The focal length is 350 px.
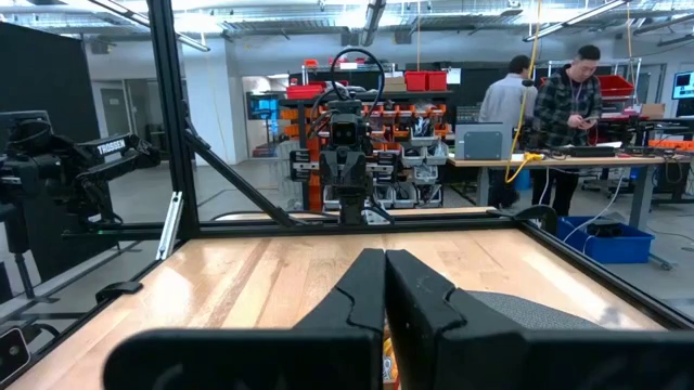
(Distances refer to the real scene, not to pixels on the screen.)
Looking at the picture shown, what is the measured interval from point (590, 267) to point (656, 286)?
201.9cm

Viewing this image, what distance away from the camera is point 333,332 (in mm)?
37

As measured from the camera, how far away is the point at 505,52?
4.67m

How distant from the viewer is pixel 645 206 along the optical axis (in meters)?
2.37

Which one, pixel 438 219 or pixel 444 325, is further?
pixel 438 219

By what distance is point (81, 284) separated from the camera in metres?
2.27

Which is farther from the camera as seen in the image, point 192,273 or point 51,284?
point 51,284

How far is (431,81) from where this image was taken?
7.003ft

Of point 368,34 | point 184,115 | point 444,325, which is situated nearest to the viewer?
point 444,325

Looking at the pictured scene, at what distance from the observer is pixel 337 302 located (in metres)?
0.07

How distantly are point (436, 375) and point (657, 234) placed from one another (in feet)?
11.77

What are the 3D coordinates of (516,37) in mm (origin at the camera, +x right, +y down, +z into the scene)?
(2180, -2092, 4655)

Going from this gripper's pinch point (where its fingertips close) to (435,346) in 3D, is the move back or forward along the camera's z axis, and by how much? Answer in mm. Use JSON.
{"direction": "back", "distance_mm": 47}

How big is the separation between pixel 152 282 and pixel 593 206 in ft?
11.51

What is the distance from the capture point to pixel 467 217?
0.80 m

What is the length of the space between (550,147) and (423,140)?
0.93 meters

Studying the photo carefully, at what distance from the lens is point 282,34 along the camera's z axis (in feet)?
15.51

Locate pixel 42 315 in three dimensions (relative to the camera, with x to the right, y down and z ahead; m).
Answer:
(-1.689, 0.656, 1.931)

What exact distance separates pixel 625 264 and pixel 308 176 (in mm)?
2518

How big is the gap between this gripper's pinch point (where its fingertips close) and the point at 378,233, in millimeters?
656

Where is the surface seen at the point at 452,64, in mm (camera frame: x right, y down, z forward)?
(1309, -1697, 4574)

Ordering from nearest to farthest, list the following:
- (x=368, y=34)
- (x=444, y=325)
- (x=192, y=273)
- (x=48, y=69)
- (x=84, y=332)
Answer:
(x=444, y=325) < (x=84, y=332) < (x=192, y=273) < (x=48, y=69) < (x=368, y=34)

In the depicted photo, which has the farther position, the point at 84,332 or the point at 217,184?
the point at 217,184

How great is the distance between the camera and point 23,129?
65.5cm

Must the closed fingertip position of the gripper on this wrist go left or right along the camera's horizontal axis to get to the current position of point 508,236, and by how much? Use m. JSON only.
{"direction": "right", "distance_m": 0.304}

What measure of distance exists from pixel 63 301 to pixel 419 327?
105.92 inches

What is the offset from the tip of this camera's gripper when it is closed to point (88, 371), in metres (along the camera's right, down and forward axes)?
(-0.290, 0.168, 0.265)
